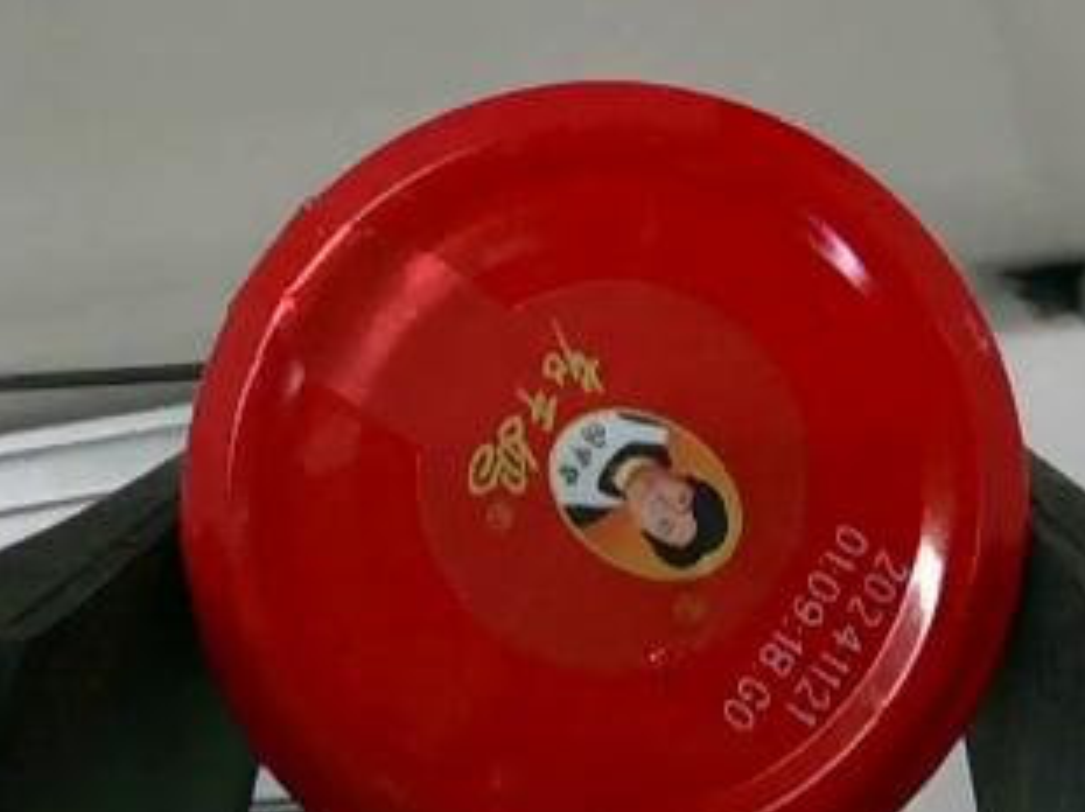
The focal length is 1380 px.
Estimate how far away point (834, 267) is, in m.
0.11
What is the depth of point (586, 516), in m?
0.10
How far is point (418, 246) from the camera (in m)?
0.11
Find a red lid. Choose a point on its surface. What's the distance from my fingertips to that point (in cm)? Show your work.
Where the fingertips would meet: pixel (617, 443), depth ≈ 14.9 cm
Red lid: pixel (607, 495), depth ≈ 10.4 cm
Forward = object depth - fingertip depth = 10.4 - 14.9 = -4.5 cm
Right of the fingertips ≈ 0.1 cm
Down from the fingertips ≈ -0.2 cm
Total distance = √(forward² + right² + down²) = √((-4.5)² + 0.1² + (-0.2)²) = 4.5 cm
